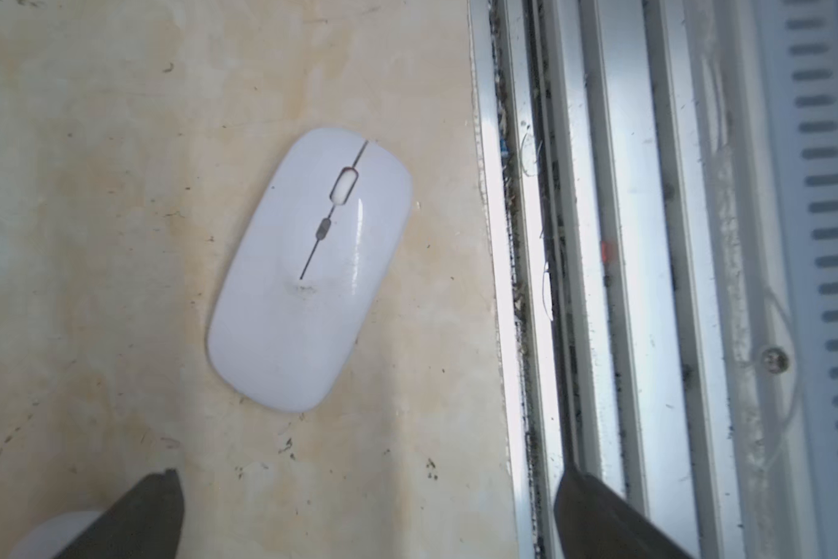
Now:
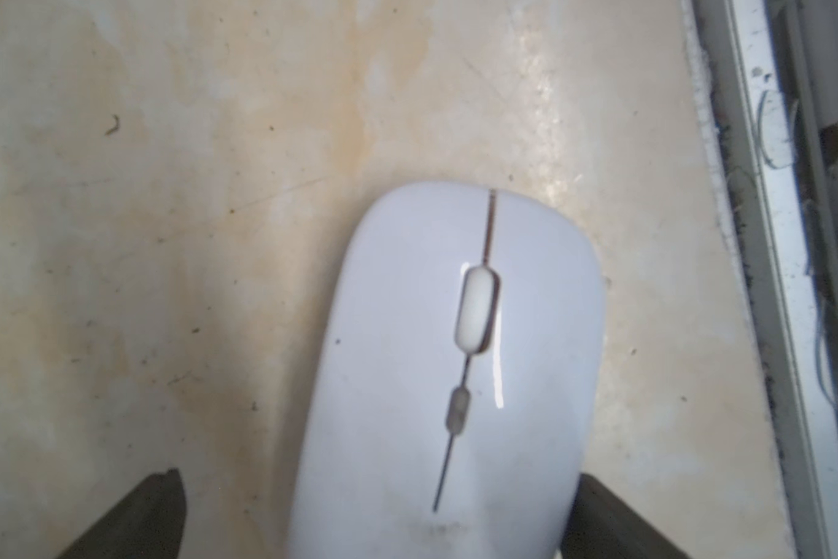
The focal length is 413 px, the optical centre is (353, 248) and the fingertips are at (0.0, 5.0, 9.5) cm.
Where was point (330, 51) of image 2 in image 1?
[294, 56]
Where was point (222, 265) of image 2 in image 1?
[211, 155]
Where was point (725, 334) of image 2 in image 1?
[476, 245]
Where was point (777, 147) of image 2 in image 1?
[530, 165]
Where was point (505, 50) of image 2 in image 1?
[383, 76]
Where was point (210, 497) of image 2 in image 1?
[173, 289]
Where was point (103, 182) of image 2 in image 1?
[155, 96]
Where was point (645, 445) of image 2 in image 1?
[428, 301]
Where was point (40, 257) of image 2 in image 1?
[107, 129]
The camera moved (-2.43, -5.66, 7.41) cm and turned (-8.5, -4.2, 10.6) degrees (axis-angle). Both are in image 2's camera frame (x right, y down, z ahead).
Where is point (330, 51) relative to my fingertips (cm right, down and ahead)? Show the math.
Match in image 1: (294, 56)
Lens distortion: small, but non-square pixels can throw off triangulation
Estimated depth ≈ 9.6 cm
Right of the camera ≈ -0.5 cm
Down from the camera ≈ -4.3 cm
Offset = (right, down, depth) - fingertips = (-0.5, -4.3, 9.6) - (0.0, 5.0, 9.5) = (-0.5, -9.3, 0.1) cm
If I closed now, would that point be between the fingertips? no
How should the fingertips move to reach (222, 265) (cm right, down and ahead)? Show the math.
Match in image 1: (211, 155)
Lens distortion: small, but non-square pixels can throw off triangulation
Estimated depth ≈ 10.1 cm
Right of the camera = (x - centre x) × depth / focal length = (222 - 353) × 10.1 / 413 = -3.2 cm
Down from the camera = (y - centre y) × depth / focal length = (265 - 248) × 10.1 / 413 = 0.4 cm
Offset = (right, down, depth) - fingertips = (-3.2, 0.4, 10.1) - (0.0, 5.0, 9.5) = (-3.2, -4.6, 0.6) cm
If I closed now, would that point be between the fingertips? no
